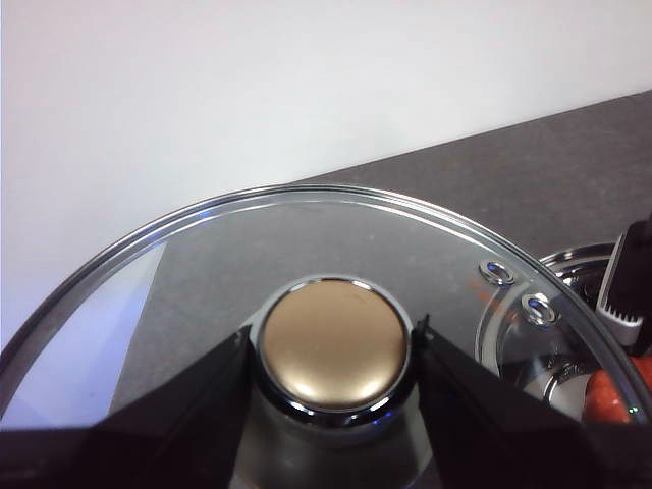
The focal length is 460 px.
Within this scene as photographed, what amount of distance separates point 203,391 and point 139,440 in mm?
23

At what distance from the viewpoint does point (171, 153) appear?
0.744 meters

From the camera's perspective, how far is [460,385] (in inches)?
3.69

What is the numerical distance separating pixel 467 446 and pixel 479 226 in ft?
0.460

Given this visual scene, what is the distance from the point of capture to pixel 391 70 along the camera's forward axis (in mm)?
725

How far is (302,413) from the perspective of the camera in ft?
0.350

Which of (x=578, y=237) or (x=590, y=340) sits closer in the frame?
(x=590, y=340)

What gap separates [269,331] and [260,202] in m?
0.122

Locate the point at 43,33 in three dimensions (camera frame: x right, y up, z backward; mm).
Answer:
(-379, 277, -604)

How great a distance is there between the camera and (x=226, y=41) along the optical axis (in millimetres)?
659

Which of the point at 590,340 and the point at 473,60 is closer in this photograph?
the point at 590,340

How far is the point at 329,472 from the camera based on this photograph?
12.2 cm

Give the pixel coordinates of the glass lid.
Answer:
(307, 225)

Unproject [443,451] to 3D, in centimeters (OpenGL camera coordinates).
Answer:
(2.5, -4.7, -10.5)

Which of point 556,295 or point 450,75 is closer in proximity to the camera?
point 556,295

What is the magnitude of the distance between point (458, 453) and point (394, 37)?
69.7 centimetres

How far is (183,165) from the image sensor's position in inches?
30.05

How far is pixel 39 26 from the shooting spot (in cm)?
59.9
